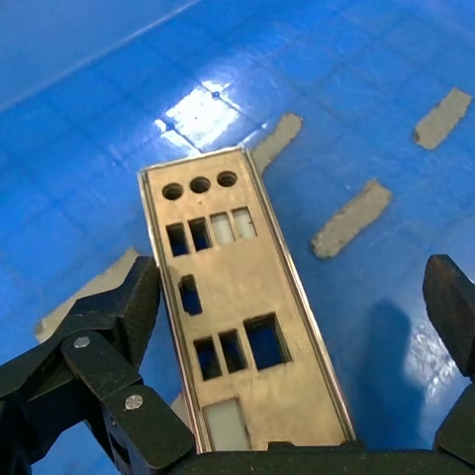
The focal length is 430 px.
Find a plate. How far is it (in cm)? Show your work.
Location: (236, 297)
Edges: (170, 323), (304, 291)
Apparent size = √((304 − 170)² + (323 − 291)²) = 138 px
Physical size ≈ 4.6 cm
Distance from the camera = focal length × physical size / apparent size = 430 × 4.6 / 138 = 14.3 cm
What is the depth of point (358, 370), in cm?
14.6
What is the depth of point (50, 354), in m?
0.103
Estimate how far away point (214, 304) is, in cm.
14.3
